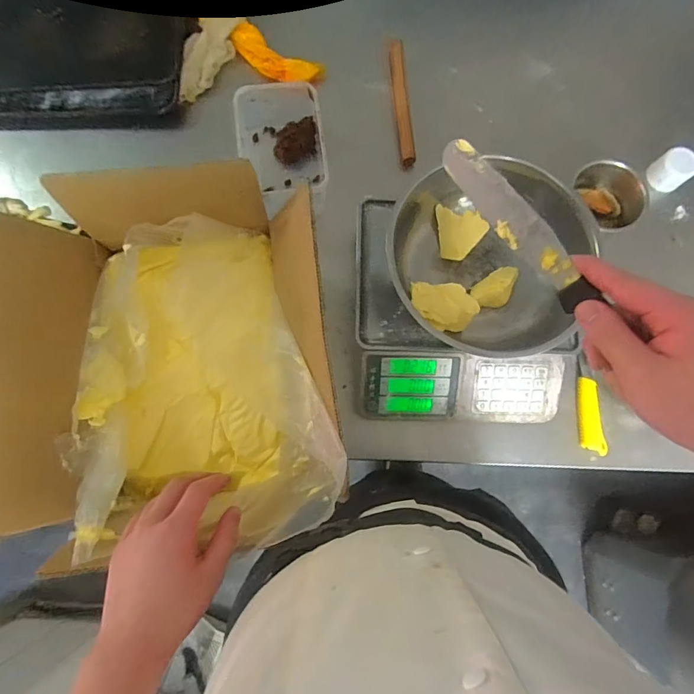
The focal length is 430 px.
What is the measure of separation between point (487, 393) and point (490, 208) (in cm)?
39.1

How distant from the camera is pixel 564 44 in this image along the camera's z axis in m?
0.788

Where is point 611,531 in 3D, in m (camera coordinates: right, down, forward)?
(0.882, 0.614, 1.438)

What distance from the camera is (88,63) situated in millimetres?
840

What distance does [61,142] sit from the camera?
0.851 metres

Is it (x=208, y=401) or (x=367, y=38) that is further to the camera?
(x=367, y=38)

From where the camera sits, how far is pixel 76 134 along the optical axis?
33.58 inches

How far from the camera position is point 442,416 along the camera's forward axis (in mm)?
705

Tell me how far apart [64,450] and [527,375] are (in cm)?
65.9

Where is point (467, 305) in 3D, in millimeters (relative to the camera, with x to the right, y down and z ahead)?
(173, -59, 621)

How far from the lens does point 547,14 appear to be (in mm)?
780

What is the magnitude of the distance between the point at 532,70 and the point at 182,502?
92.2 cm

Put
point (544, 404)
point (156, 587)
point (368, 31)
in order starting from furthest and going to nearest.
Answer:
point (368, 31)
point (544, 404)
point (156, 587)

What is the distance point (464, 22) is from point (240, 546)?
0.934 metres

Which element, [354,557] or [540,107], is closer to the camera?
[354,557]

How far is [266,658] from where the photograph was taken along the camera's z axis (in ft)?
0.833

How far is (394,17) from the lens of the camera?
0.783 meters

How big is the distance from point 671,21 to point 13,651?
2269 mm

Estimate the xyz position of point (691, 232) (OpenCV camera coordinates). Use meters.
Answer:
(0.651, -0.217, 0.815)

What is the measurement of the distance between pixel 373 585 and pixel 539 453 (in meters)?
0.551

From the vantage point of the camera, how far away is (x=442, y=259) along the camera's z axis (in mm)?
666

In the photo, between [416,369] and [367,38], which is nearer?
[416,369]

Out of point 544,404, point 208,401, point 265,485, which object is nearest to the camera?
point 265,485
